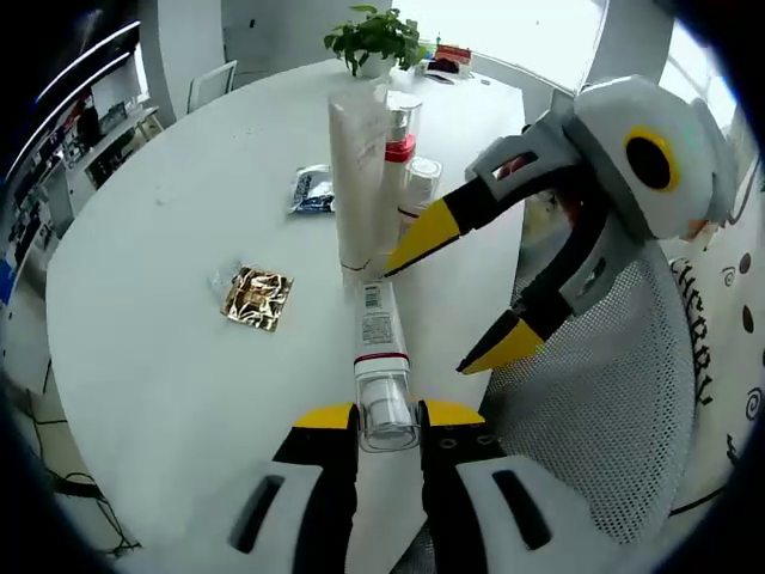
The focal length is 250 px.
[request] How much is the width of the small tube at pixel (380, 365)?
[reply] 26 millimeters
[request] What's the z-distance of the small tube at pixel (380, 365) from the camera?
[reply] 117 millimeters
